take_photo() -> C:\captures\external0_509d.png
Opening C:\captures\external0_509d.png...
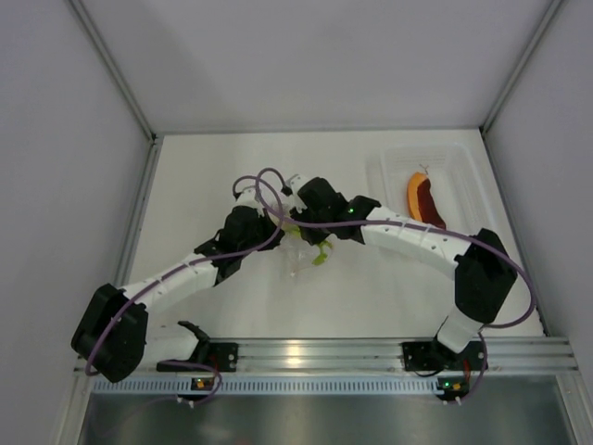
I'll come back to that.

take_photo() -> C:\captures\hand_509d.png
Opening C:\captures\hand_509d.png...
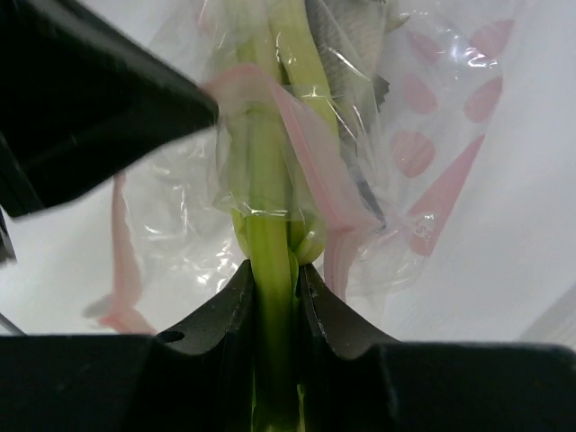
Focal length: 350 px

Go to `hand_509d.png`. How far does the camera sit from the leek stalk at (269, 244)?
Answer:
120 mm
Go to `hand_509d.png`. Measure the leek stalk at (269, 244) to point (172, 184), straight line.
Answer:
167 mm
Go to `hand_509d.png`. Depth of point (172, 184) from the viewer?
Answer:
263 mm
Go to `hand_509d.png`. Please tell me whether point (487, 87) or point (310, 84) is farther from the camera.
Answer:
point (487, 87)
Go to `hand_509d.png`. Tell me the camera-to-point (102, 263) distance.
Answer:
281 mm
